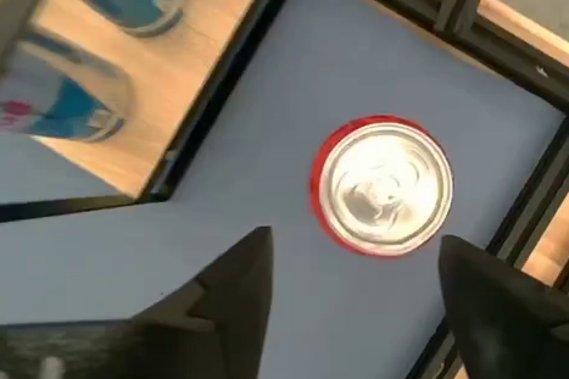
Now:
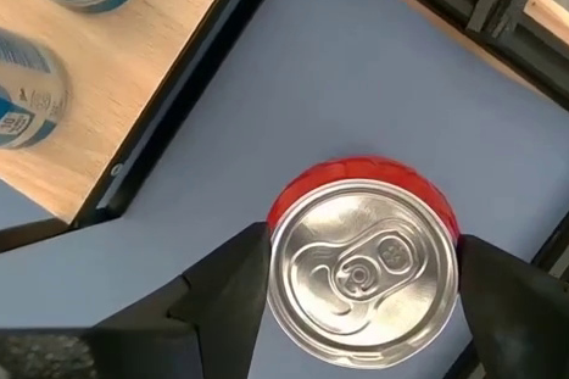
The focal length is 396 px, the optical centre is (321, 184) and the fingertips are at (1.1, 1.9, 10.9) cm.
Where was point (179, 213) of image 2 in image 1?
[219, 193]
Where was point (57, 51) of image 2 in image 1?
[124, 67]
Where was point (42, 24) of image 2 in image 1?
[112, 48]
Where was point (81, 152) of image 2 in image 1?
[143, 143]
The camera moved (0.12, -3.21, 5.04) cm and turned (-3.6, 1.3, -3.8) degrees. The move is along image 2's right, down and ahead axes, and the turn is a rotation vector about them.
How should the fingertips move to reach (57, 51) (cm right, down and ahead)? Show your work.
In image 1: (124, 67)
Lens distortion: small
Corrected for the turn = (124, 67) rotated by (3.6, -1.3, 3.8) degrees = (117, 24)
Shift in x = 117 − 57 = 60 px
Pixels from centre = 117 − 321 = -204 px
Depth = (focal length × move right − pixels from centre × move ahead) ÷ shift = (396 × 0.12 − (-204) × 5.04) ÷ 60 = (47.52 − (-1028.16)) ÷ 60 = 1075.68 ÷ 60 = 17.9 cm
Right of the camera ≈ -12.1 cm
Down from the camera ≈ -6.1 cm
From the fingertips = (right, down, depth) − fingertips = (-12.1, -6.1, 17.9) − (1.1, 1.9, 10.9) = (-13.2, -8.0, 7.0) cm
Is that point where the fingertips would close? no
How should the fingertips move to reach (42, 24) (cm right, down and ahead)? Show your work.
In image 1: (112, 48)
Lens distortion: small
Corrected for the turn = (112, 48) rotated by (3.6, -1.3, 3.8) degrees = (106, 3)
Shift in x = 106 − 42 = 64 px
Pixels from centre = 106 − 321 = -215 px
Depth = (focal length × move right − pixels from centre × move ahead) ÷ shift = (396 × 0.12 − (-215) × 5.04) ÷ 64 = (47.52 − (-1083.6)) ÷ 64 = 1131.12 ÷ 64 = 17.7 cm
Right of the camera ≈ -12.7 cm
Down from the camera ≈ -7.2 cm
From the fingertips = (right, down, depth) − fingertips = (-12.7, -7.2, 17.7) − (1.1, 1.9, 10.9) = (-13.8, -9.1, 6.8) cm
Is that point where the fingertips would close? no
